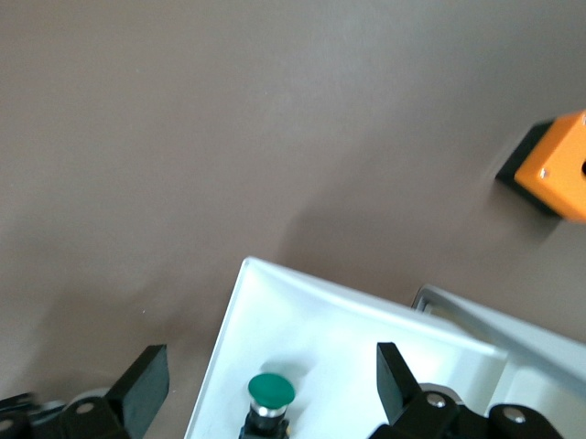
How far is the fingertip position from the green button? 14.4 cm.
